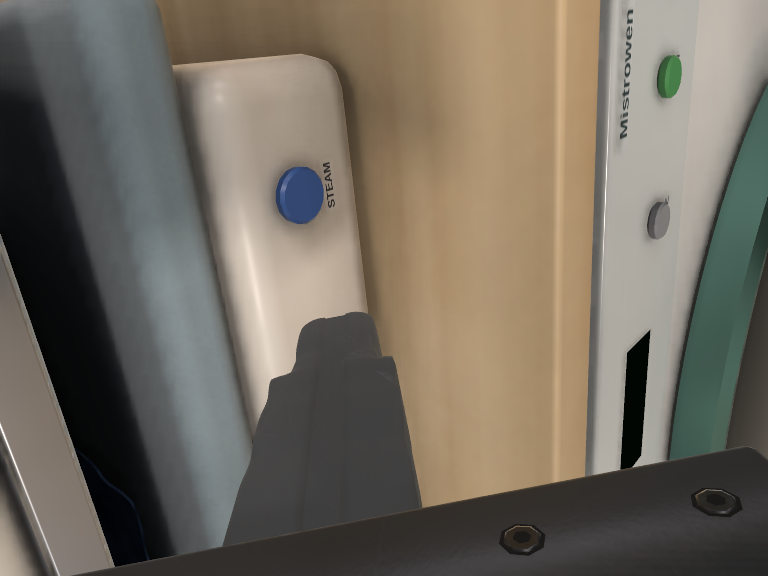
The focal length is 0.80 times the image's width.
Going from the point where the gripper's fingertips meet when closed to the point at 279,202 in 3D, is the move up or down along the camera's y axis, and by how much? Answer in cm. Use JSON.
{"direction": "up", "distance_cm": 5.1}

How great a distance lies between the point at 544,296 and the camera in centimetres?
22.6

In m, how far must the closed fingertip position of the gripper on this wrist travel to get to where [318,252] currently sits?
0.078

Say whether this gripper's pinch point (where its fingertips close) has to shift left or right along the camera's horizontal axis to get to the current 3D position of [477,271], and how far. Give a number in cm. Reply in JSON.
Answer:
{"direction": "right", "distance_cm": 4.9}

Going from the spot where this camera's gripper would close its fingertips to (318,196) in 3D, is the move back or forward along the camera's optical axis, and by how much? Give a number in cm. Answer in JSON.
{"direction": "forward", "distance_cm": 5.6}

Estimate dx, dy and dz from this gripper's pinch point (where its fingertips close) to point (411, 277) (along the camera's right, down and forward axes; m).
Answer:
(0.024, -0.024, 0.085)

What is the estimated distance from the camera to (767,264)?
0.373 m

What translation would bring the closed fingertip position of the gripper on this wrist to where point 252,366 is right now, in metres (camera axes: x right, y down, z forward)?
(-0.041, 0.012, 0.066)

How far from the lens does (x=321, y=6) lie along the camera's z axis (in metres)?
0.251

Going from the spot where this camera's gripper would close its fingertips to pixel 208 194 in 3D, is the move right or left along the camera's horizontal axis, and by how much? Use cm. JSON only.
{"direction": "left", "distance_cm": 5.2}

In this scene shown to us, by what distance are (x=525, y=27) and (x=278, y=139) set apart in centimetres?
9.4

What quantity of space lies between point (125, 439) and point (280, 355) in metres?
0.101

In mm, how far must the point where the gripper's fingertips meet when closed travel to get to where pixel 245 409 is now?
98

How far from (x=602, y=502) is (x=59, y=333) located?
0.987 feet

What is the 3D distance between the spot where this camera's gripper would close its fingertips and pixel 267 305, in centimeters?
6.7

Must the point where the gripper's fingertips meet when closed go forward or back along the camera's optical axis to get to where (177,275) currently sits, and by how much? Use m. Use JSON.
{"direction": "forward", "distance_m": 0.035}

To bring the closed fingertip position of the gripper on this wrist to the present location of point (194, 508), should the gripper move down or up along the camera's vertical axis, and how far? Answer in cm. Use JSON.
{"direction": "down", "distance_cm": 7.4}

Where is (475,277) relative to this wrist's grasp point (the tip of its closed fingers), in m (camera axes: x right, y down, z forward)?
(0.048, -0.023, 0.060)

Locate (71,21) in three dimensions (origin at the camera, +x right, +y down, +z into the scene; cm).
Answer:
(-9.5, -8.1, 18.7)

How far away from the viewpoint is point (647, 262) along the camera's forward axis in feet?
0.986
